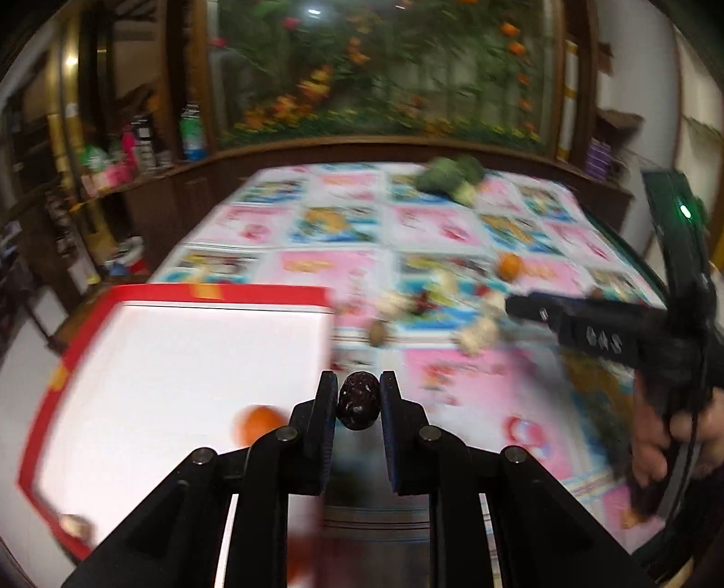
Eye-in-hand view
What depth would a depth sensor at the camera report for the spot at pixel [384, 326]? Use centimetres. 22.3 centimeters
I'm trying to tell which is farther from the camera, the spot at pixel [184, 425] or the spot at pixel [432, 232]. The spot at pixel [432, 232]
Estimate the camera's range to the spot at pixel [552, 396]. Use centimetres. 18.0 centimeters
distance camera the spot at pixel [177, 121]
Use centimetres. 105.1 centimeters
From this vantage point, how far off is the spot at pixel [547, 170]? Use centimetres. 112.8 centimeters
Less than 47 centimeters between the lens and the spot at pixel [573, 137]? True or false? False
